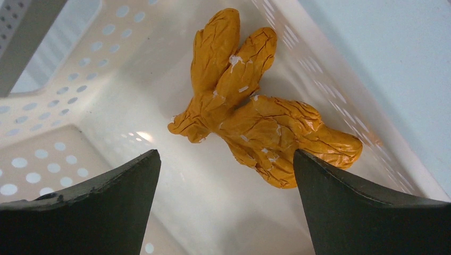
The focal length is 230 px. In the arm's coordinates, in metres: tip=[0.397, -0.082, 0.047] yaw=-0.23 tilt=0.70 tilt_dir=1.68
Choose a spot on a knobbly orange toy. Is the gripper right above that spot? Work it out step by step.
Knobbly orange toy: pixel (271, 127)
Where the gripper would land: (230, 149)
Offset right in the image ≈ 0.028 m
Offset up in the image ≈ 0.018 m
Image right, in the arm's axes = (cos(yaw), sin(yaw)) = (cos(-0.23), sin(-0.23)) = (0.974, -0.228)
Image up, in the arm's axes = (-sin(yaw), cos(yaw)) = (0.228, 0.974)
Move = offset right * image right + offset up * image up = 0.028 * (0.974, -0.228) + 0.018 * (0.228, 0.974) = (0.031, 0.011) m
New position = tip + move = (0.397, -0.082) + (0.031, 0.011) = (0.428, -0.071) m
Length of the move = sqrt(0.031^2 + 0.011^2) = 0.033 m
Lined up (within 0.02 m)? 0.033 >= 0.02, so no
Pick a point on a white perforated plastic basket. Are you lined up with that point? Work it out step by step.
White perforated plastic basket: pixel (105, 75)
Where the gripper would land: (230, 149)
Offset right in the image ≈ -0.108 m
Offset up in the image ≈ 0.050 m
Image right, in the arm's axes = (cos(yaw), sin(yaw)) = (cos(-0.23), sin(-0.23)) = (0.974, -0.228)
Image up, in the arm's axes = (-sin(yaw), cos(yaw)) = (0.228, 0.974)
Move = offset right * image right + offset up * image up = -0.108 * (0.974, -0.228) + 0.050 * (0.228, 0.974) = (-0.094, 0.073) m
New position = tip + move = (0.397, -0.082) + (-0.094, 0.073) = (0.303, -0.009) m
Length of the move = sqrt((-0.094)^2 + 0.073^2) = 0.119 m
Lined up (within 0.02 m)? 0.119 >= 0.02, so no
